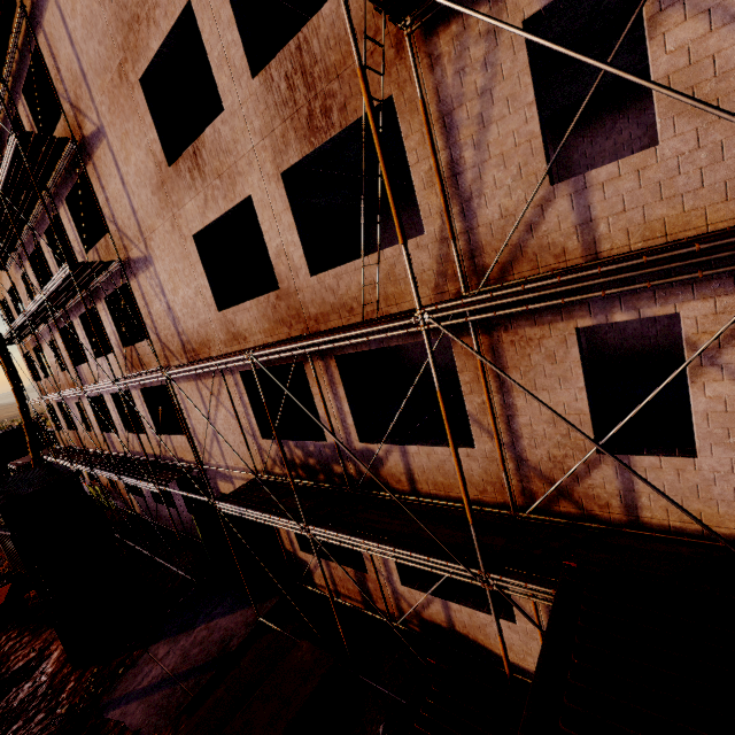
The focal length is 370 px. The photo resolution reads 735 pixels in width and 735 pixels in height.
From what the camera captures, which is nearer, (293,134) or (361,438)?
(293,134)

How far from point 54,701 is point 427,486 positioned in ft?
42.6

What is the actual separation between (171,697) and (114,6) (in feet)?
58.7

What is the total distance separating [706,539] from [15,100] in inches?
969

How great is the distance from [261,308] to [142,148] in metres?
5.98

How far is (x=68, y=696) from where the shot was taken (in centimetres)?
1074

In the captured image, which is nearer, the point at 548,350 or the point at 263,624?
the point at 548,350

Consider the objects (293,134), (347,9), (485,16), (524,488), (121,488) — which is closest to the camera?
(485,16)

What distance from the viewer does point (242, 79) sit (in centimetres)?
755

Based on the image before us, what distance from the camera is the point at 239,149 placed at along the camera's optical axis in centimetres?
820

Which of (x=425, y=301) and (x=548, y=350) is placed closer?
(x=548, y=350)

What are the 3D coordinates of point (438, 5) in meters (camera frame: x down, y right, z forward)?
(-5.05, 0.98, 5.12)

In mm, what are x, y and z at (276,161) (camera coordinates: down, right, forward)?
(-4306, -1907, 7676)

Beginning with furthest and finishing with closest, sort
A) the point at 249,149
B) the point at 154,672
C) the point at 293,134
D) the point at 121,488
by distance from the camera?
1. the point at 121,488
2. the point at 154,672
3. the point at 249,149
4. the point at 293,134

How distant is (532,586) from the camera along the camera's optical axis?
5023 mm

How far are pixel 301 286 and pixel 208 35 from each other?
217 inches

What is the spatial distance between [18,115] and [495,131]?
18902mm

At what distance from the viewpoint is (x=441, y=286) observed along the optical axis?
6352 mm

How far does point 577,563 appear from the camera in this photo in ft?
13.9

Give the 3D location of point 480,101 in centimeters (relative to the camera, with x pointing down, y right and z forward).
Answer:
(-374, 159, 518)

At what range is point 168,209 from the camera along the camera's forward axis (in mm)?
10555

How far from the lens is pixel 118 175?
1159cm

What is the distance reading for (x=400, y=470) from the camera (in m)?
8.25
